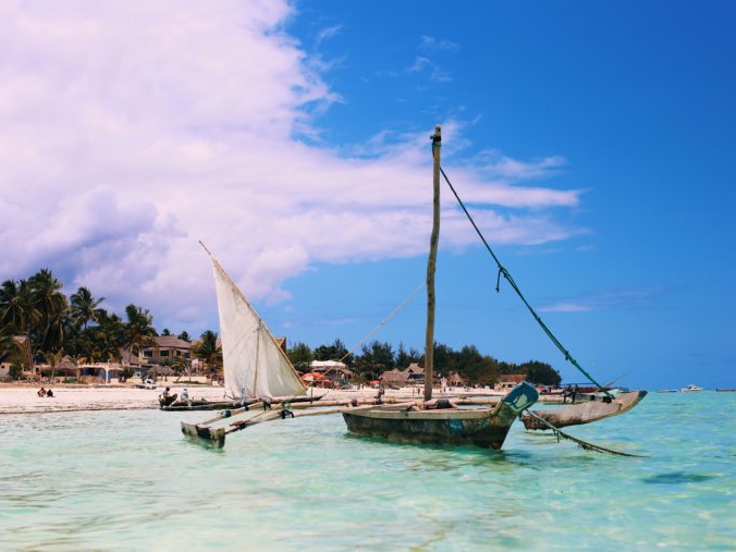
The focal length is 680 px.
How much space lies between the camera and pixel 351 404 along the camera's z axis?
22.9m

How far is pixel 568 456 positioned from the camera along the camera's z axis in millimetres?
17656

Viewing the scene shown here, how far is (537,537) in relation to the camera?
940 centimetres

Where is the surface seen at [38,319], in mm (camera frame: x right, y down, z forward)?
(-35188, 4655, 72187)

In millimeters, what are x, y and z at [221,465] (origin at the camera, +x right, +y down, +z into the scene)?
(-3651, 4723, 16844)

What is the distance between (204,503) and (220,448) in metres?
7.78

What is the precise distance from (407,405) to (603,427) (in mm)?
17245

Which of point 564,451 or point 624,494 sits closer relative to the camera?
point 624,494

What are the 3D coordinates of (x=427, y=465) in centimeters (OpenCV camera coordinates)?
(140, 446, 1590)

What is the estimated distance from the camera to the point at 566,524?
33.6ft

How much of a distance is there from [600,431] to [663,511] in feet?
64.9

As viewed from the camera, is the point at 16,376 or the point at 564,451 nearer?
the point at 564,451

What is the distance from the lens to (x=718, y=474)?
606 inches

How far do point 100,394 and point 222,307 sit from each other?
3175 cm

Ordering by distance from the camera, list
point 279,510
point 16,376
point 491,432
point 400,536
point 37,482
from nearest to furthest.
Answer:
1. point 400,536
2. point 279,510
3. point 37,482
4. point 491,432
5. point 16,376

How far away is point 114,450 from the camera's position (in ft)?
66.0

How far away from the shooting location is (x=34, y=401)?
4303 centimetres

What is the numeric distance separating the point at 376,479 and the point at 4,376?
65.9 metres

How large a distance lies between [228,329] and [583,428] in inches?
699

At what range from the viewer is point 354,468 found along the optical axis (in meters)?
15.8

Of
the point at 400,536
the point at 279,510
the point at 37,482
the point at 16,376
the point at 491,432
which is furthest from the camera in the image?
the point at 16,376

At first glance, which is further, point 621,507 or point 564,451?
point 564,451

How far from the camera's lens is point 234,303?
26.9 metres
